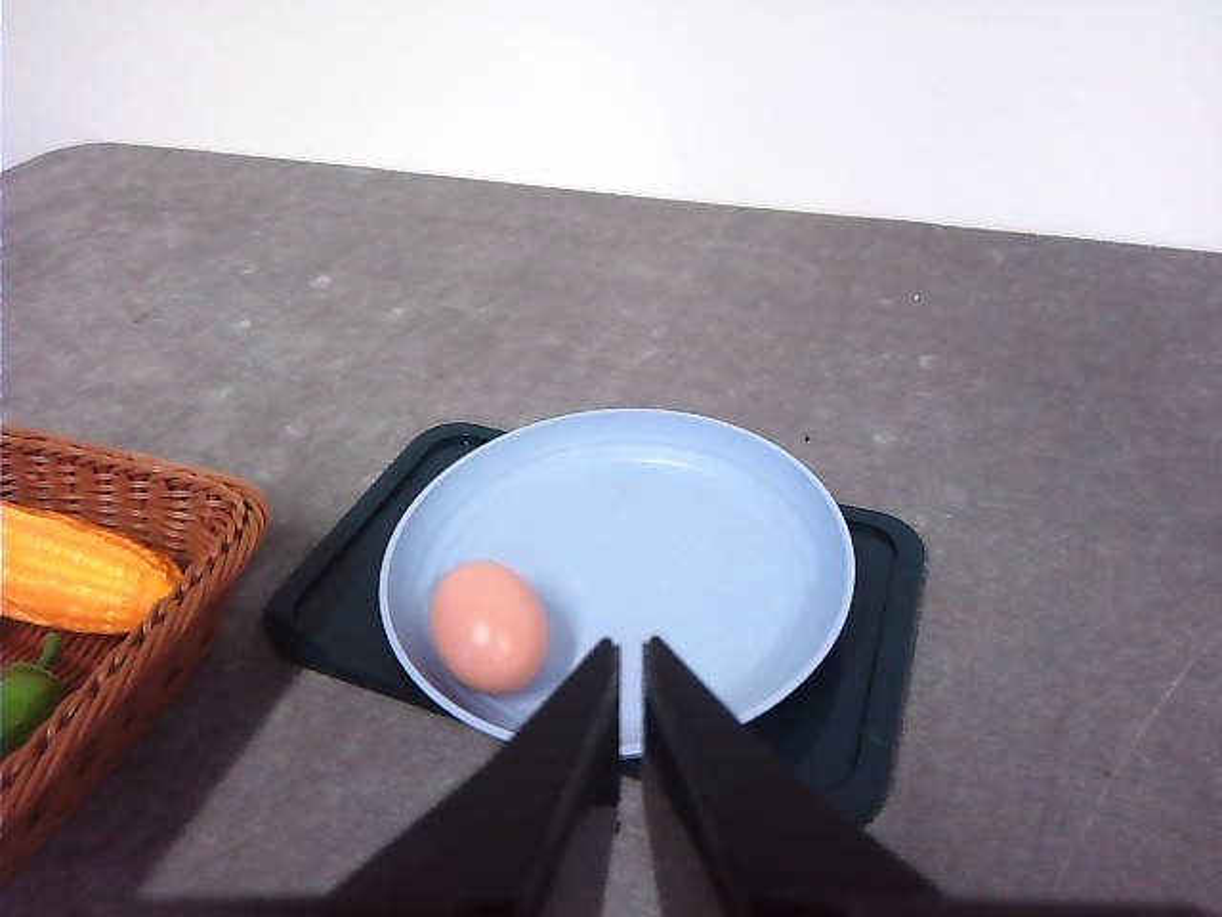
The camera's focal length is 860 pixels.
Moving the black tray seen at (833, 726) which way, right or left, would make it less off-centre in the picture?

left

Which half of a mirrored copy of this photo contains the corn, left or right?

right

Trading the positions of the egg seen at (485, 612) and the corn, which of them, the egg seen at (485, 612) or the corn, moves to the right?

the corn

